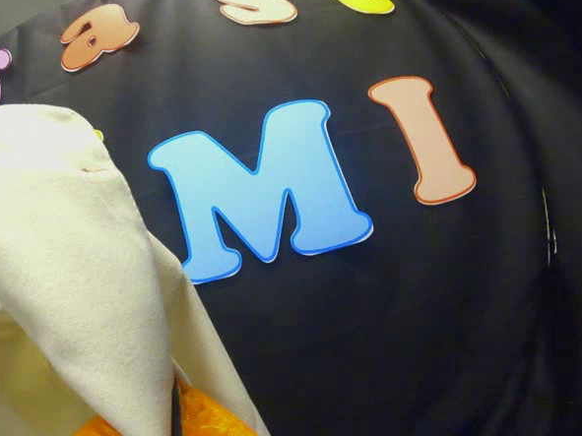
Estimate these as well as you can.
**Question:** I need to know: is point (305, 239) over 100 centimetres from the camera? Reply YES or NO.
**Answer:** NO

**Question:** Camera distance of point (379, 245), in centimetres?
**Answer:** Approximately 55.0 centimetres.

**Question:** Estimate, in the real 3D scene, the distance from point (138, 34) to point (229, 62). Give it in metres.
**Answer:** About 0.244 metres, straight-line.

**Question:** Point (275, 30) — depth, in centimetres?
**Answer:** That's 58.0 centimetres.

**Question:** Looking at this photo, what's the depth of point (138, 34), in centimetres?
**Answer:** 55.2 centimetres, roughly.

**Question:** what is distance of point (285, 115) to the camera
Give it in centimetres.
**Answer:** It's 54.8 centimetres away.

